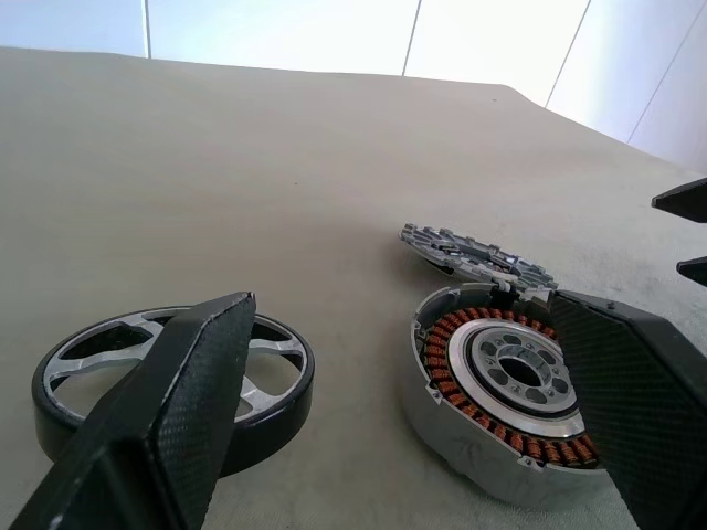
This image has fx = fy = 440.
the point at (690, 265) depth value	25.4 cm
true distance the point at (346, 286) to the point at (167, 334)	16.9 cm
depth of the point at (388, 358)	19.9 cm
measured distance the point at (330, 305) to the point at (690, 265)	21.5 cm
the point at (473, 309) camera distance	20.3 cm
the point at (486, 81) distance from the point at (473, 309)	78.0 cm
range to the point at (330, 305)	22.4 cm
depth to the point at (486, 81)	85.0 cm
